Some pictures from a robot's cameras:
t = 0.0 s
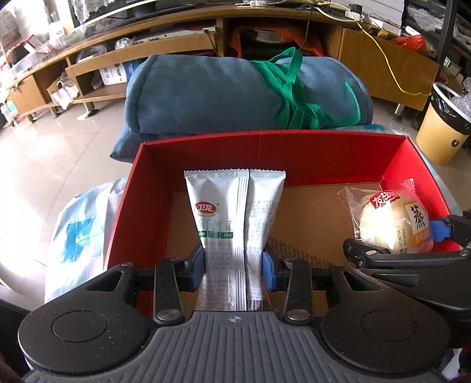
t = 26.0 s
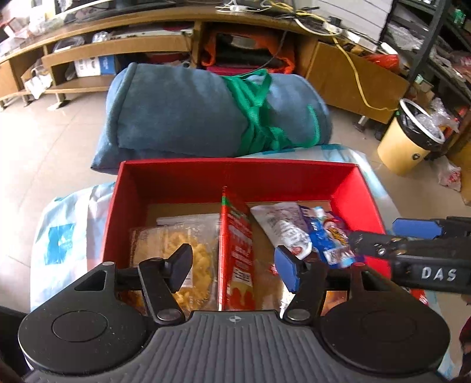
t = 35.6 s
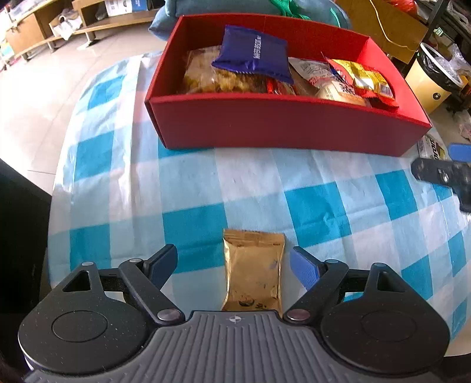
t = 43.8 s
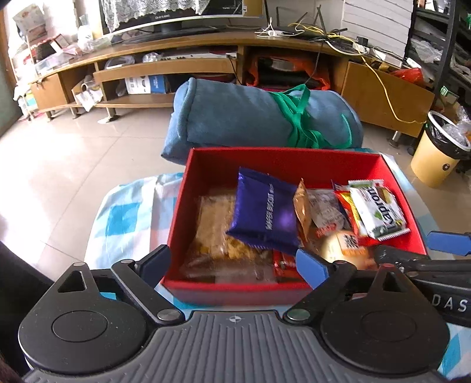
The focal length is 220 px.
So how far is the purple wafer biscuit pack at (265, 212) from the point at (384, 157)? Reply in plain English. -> The distance of the purple wafer biscuit pack at (265, 212) from the point at (384, 157) is about 32.5 cm.
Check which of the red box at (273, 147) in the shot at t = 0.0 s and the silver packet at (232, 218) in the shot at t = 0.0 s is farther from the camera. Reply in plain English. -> Of the red box at (273, 147) in the shot at t = 0.0 s and the silver packet at (232, 218) in the shot at t = 0.0 s, the one farther from the camera is the red box.
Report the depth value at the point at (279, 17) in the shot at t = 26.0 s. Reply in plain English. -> From the lens, the point at (279, 17) in the shot at t = 26.0 s is about 54.8 cm away.
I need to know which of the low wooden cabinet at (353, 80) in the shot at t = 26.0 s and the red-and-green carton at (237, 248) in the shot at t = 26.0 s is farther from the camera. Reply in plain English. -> Between the low wooden cabinet at (353, 80) in the shot at t = 26.0 s and the red-and-green carton at (237, 248) in the shot at t = 26.0 s, the more distant from the lens is the low wooden cabinet.
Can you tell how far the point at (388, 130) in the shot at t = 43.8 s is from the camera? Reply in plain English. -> The distance between the lens and the point at (388, 130) in the shot at t = 43.8 s is 92.7 cm.
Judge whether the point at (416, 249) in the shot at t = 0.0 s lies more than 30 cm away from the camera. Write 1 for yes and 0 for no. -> 0
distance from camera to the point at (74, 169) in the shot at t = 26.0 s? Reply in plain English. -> The estimated depth of the point at (74, 169) in the shot at t = 26.0 s from the camera is 58.5 cm.
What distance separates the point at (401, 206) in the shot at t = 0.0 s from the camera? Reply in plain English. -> The camera's distance to the point at (401, 206) in the shot at t = 0.0 s comes out to 11.8 cm.
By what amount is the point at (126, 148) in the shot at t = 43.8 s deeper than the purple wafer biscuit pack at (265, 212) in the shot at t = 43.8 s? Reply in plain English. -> The distance from the camera to the point at (126, 148) in the shot at t = 43.8 s exceeds that to the purple wafer biscuit pack at (265, 212) in the shot at t = 43.8 s by 61.0 cm.
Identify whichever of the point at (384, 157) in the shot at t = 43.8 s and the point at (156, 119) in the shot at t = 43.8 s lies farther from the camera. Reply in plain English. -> Given the point at (384, 157) in the shot at t = 43.8 s and the point at (156, 119) in the shot at t = 43.8 s, the farther one from the lens is the point at (156, 119) in the shot at t = 43.8 s.
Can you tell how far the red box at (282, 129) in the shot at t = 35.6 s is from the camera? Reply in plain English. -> The distance between the lens and the red box at (282, 129) in the shot at t = 35.6 s is 18.2 cm.
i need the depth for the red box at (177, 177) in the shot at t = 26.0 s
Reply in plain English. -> The red box at (177, 177) in the shot at t = 26.0 s has a depth from the camera of 23.5 cm.
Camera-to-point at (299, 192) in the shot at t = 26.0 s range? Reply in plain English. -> From the lens, the point at (299, 192) in the shot at t = 26.0 s is about 27.9 cm away.
